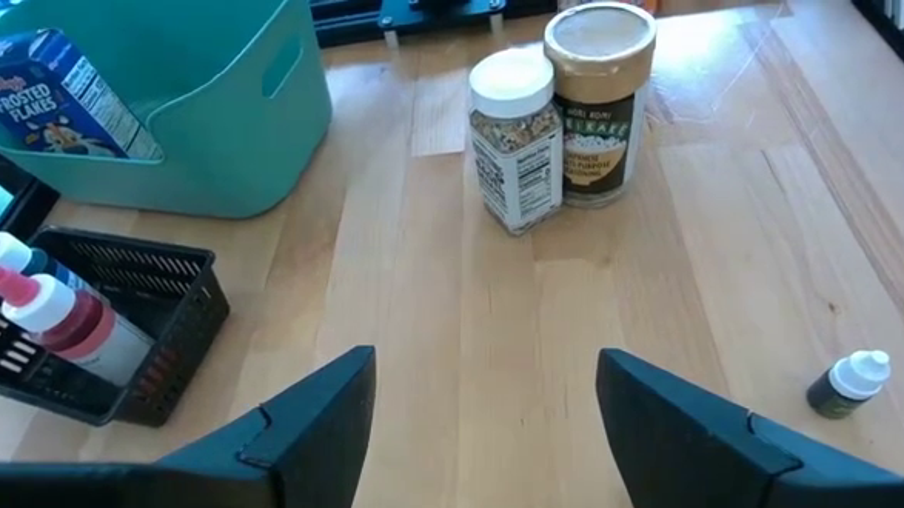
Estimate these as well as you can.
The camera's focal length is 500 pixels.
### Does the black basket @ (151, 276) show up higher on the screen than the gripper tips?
Yes.

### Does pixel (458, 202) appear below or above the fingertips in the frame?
In the frame, pixel (458, 202) is above the fingertips.

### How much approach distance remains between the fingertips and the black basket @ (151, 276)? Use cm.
22.6 centimetres in the pointing direction.

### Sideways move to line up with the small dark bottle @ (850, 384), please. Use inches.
6.7 inches right, more or less.

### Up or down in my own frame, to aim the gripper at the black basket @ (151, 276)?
Shift down.

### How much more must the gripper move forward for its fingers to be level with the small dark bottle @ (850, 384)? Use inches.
3.7 inches.

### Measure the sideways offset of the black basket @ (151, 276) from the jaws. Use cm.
About 21.0 centimetres left.

